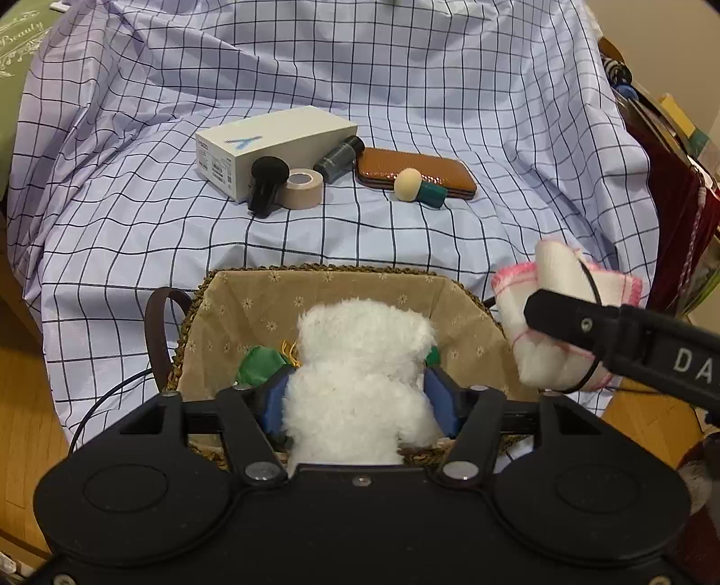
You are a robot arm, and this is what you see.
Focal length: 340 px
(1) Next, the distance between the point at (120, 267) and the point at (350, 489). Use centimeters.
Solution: 30.6 cm.
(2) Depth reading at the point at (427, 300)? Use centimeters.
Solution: 32.1 cm.
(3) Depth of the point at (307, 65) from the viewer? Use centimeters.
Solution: 48.6 cm.
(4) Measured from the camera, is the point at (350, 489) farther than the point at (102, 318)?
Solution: No.
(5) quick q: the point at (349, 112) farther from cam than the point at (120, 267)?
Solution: Yes.
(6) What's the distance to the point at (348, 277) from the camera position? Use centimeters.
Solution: 29.8 cm.
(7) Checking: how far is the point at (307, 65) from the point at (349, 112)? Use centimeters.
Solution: 12.0 cm.
